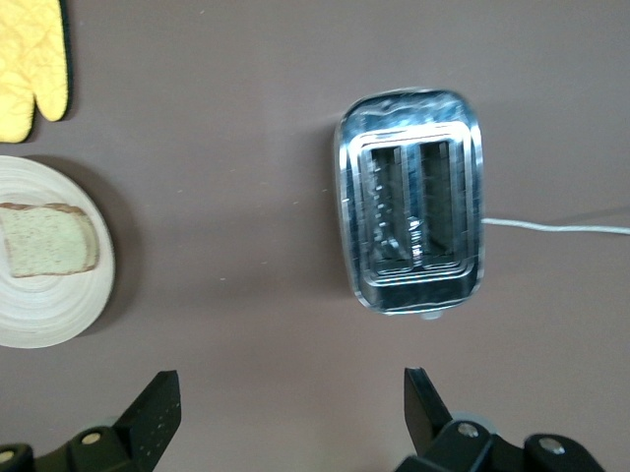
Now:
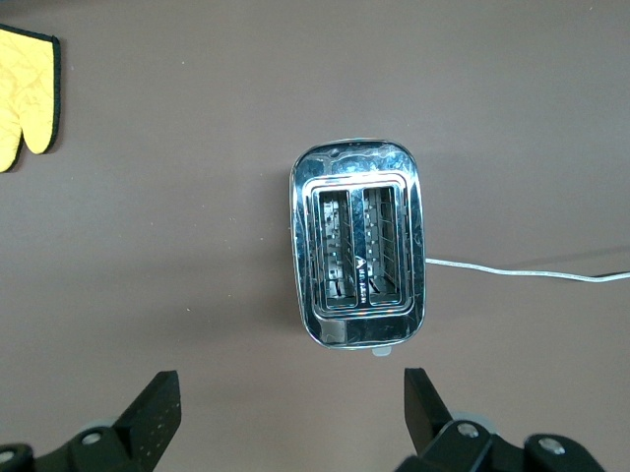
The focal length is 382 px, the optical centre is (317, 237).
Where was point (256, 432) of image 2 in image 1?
[297, 396]
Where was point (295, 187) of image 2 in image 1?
[344, 145]
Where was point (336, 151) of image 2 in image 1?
[387, 104]
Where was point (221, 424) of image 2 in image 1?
[262, 389]
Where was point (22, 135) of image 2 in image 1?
[35, 101]
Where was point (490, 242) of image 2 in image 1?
[537, 197]
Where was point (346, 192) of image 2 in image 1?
[399, 148]
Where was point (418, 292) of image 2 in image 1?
[476, 253]
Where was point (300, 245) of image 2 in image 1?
[351, 207]
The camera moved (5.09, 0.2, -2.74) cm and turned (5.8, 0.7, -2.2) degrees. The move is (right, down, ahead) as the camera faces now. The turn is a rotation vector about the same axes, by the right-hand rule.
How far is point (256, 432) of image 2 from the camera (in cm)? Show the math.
Match in image 1: (297, 396)
Lens distortion: small
Corrected for the turn = (297, 396) rotated by (-5.8, -0.7, 2.2) degrees = (284, 443)
Shift in x = 284 - 256 = 28 px
Pixels from centre = 284 - 317 = -33 px
Depth = (focal length * move right - pixels from centre * move ahead) / shift = (382 * 5.09 - (-33) * (-2.74)) / 28 = (1944.38 - 90.42) / 28 = 1853.96 / 28 = 66.2 cm
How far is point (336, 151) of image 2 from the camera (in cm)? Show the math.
Match in image 1: (387, 104)
Lens distortion: small
Corrected for the turn = (387, 104) rotated by (-5.8, -0.7, 2.2) degrees = (384, 149)
Shift in x = 384 - 336 = 48 px
Pixels from centre = 384 - 317 = 67 px
Depth = (focal length * move right - pixels from centre * move ahead) / shift = (382 * 5.09 - 67 * (-2.74)) / 48 = (1944.38 - (-183.58)) / 48 = 2127.96 / 48 = 44.3 cm
